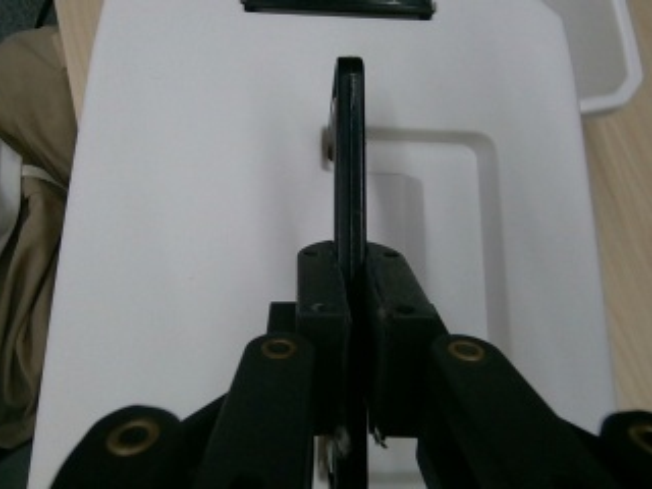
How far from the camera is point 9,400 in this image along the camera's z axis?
1.269 ft

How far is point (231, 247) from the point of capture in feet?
0.451

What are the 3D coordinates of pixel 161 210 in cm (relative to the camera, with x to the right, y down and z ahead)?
(-5.2, -1.1, 13.8)

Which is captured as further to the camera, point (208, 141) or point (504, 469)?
point (208, 141)

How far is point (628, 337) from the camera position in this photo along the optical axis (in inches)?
13.68

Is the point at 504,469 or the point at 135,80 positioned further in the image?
the point at 135,80

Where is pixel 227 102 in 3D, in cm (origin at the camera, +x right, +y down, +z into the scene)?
(-3.3, -4.7, 14.4)

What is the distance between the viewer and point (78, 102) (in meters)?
0.348

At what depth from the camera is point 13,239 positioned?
0.398 metres

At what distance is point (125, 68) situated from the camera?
145 millimetres

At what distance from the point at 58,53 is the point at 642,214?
0.554 m

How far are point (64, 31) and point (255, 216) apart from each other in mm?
342

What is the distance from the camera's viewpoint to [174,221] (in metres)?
0.138

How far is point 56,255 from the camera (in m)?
0.415

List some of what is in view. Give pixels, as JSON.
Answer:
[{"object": "handle bar", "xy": [351, 153]}]

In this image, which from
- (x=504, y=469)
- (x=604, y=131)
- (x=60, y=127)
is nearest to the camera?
(x=504, y=469)

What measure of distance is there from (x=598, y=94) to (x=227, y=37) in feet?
0.676

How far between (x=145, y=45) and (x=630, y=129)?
1.283 feet
